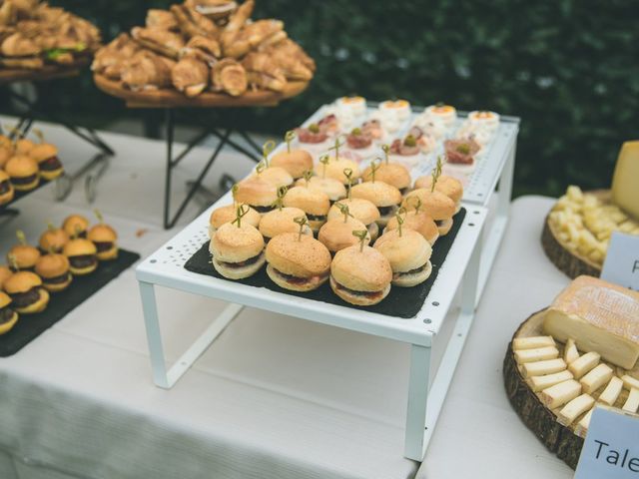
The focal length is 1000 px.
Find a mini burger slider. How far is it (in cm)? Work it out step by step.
Position in the image: (360, 275)
Edges: (333, 257), (387, 292)
Size in pixels = √((387 - 333)² + (292 - 257)²) = 64 px
True size ≈ 6.4 cm
Distance = focal length × true size / size in pixels = 1000 × 6.4 / 64 = 100.0 cm
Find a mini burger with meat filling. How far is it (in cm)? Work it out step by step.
Position in the image: (237, 248)
Edges: (236, 278), (239, 208)
Size in pixels = √((239 - 236)² + (278 - 208)²) = 70 px
True size ≈ 7.4 cm
Distance = focal length × true size / size in pixels = 1000 × 7.4 / 70 = 105.7 cm
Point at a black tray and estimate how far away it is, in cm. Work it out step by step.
Position in the image: (323, 293)
Edges: (188, 269), (435, 277)
Size in pixels = √((435 - 188)² + (277 - 269)²) = 247 px
True size ≈ 25.5 cm
Distance = focal length × true size / size in pixels = 1000 × 25.5 / 247 = 103.2 cm
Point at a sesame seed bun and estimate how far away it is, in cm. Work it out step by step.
Position in the image: (298, 261)
Edges: (267, 249), (327, 272)
Size in pixels = √((327 - 267)² + (272 - 249)²) = 64 px
True size ≈ 6.7 cm
Distance = focal length × true size / size in pixels = 1000 × 6.7 / 64 = 104.7 cm
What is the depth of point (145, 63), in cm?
141.3
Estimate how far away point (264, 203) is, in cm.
113.7
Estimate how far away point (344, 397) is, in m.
1.143
